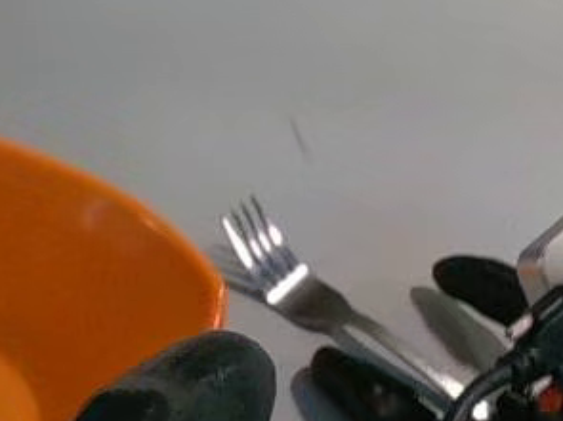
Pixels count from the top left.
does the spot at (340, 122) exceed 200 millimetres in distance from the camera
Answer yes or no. yes
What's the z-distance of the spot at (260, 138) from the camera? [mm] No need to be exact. The spot at (260, 138) has a depth from the camera of 385 millimetres.
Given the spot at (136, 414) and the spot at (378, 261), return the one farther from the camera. For the spot at (136, 414) versus the spot at (378, 261), the deeper object is the spot at (378, 261).
